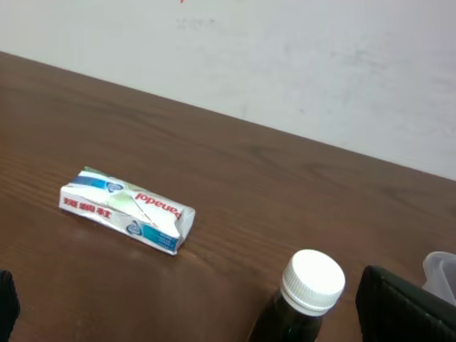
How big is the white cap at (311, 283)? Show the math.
True span ≈ 3.3 cm
Endpoints: (298, 310), (326, 255)
Apparent span = √((326 − 298)² + (310 − 255)²) = 62 px
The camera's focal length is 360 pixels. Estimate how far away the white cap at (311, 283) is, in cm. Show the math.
Depth = focal length × true span ÷ apparent span = 360 × 3.3 ÷ 62 = 19.2 cm
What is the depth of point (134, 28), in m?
0.587
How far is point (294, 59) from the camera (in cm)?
54.1
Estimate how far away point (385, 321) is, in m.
0.073
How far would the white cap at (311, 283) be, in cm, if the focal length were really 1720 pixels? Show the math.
Depth = focal length × true span ÷ apparent span = 1720 × 3.3 ÷ 62 = 91.5 cm
